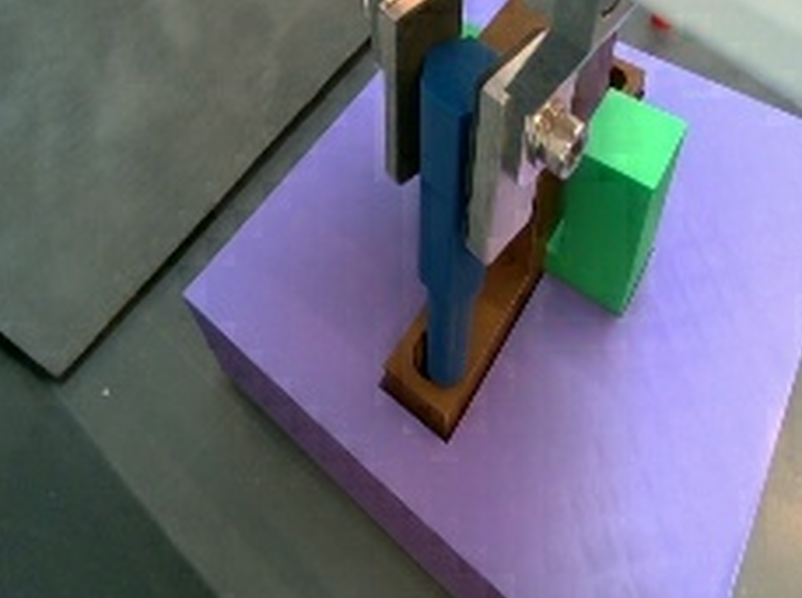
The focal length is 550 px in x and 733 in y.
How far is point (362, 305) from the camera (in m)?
0.237
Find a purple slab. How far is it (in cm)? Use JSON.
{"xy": [593, 505], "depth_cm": 19.0}
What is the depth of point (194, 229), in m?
0.338
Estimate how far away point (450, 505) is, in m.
0.194
